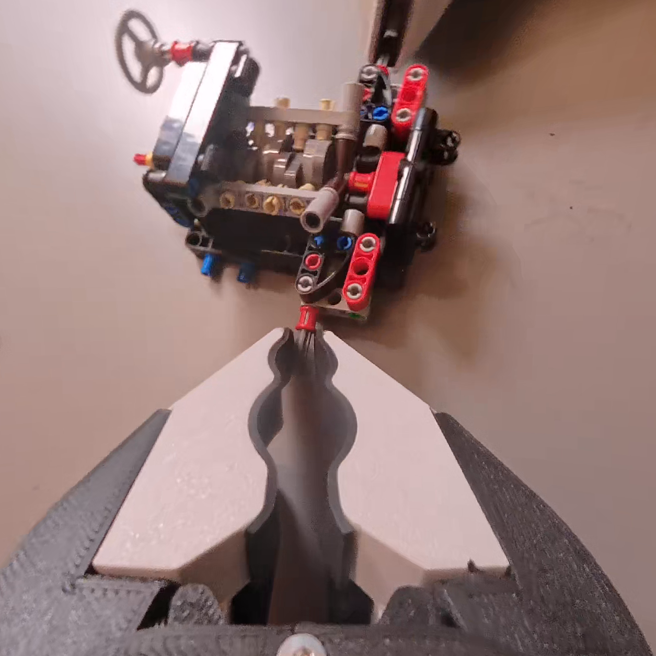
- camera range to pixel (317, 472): 0.141 m
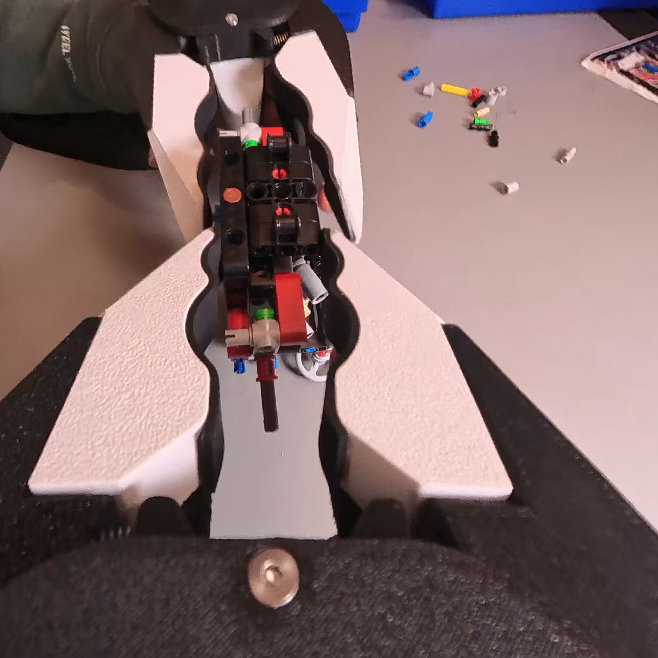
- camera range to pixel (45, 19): 0.254 m
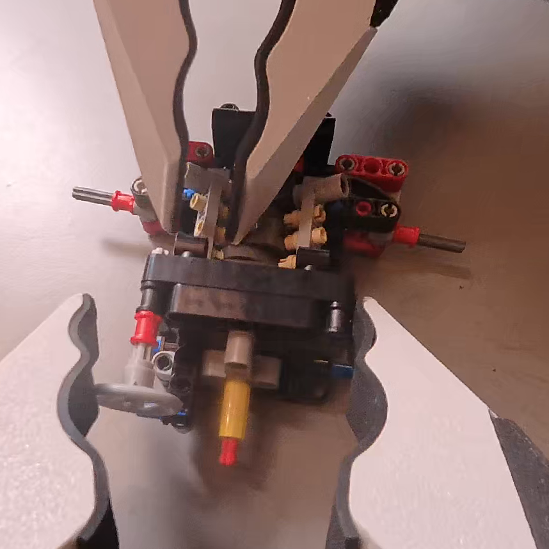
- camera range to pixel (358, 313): 0.126 m
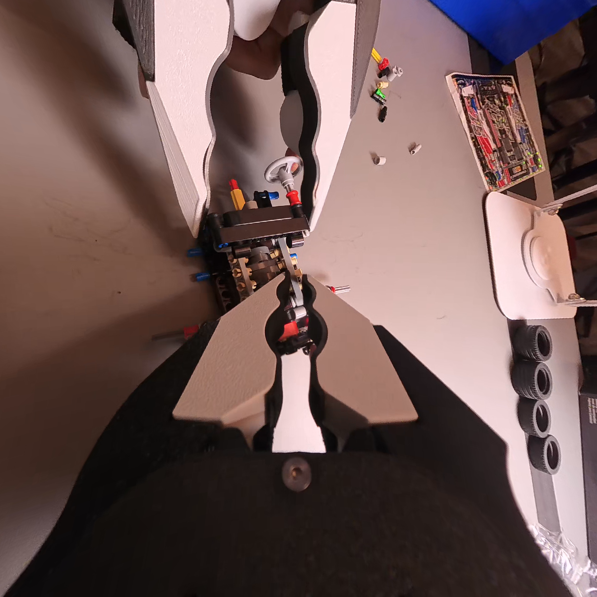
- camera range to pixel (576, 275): 1.486 m
